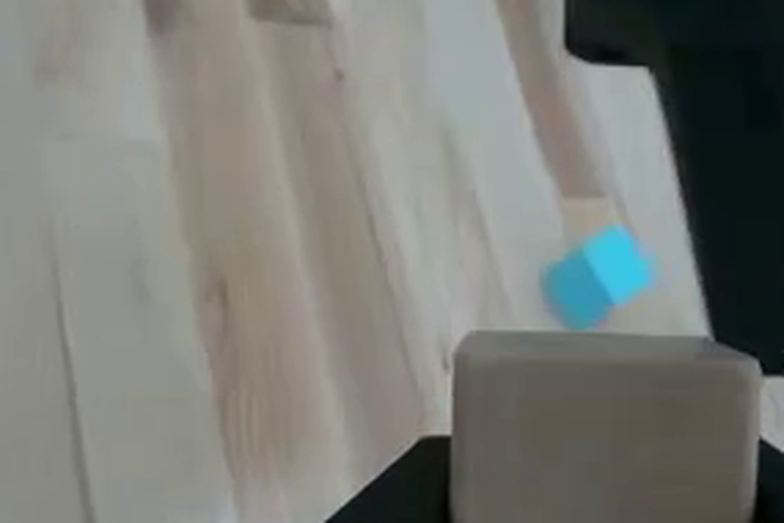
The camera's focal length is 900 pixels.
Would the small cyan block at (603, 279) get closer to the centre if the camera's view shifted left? no
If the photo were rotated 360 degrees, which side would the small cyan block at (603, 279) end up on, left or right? right
